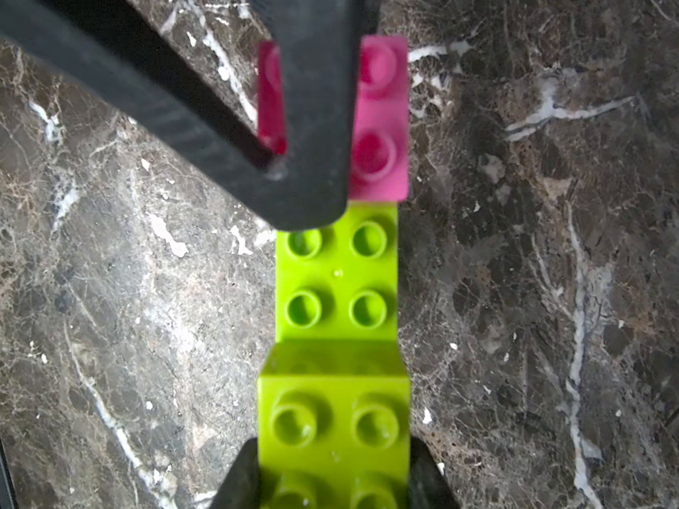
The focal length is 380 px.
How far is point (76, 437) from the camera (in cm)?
23.5
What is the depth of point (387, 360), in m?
0.084
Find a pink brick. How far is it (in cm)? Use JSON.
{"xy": [382, 118], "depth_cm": 7.7}
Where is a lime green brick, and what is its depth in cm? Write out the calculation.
Position in the image: (332, 387)
Edges: (258, 434), (409, 437)
Size in the image = sqrt((409 - 258)**2 + (437 - 434)**2) = 151 px
True size ~ 3.0 cm
Depth = focal length * true size / size in the image = 380 * 3.0 / 151 = 7.5 cm
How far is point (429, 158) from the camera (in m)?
0.220
